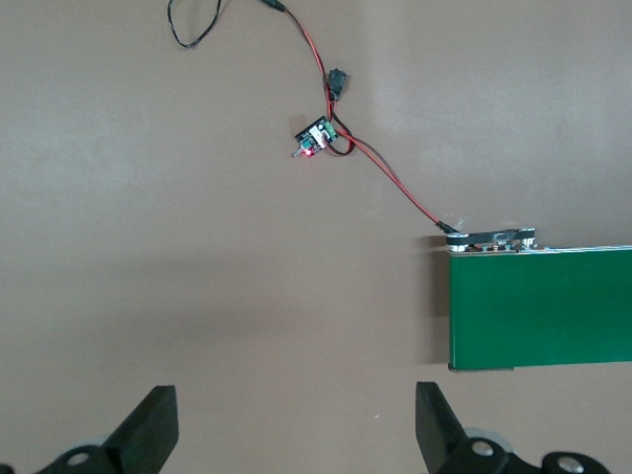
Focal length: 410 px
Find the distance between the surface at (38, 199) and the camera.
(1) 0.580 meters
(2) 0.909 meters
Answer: (1) 0.580 meters
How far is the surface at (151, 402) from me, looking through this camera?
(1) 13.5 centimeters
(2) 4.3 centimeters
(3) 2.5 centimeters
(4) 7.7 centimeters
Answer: (1) 13.5 centimeters
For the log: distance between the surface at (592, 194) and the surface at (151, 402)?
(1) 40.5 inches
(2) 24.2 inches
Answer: (2) 24.2 inches
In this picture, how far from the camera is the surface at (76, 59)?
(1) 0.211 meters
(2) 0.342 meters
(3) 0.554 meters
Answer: (3) 0.554 meters
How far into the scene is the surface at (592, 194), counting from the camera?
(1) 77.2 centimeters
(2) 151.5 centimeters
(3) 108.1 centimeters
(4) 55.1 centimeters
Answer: (4) 55.1 centimeters
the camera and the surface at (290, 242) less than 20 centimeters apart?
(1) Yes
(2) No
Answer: (2) No
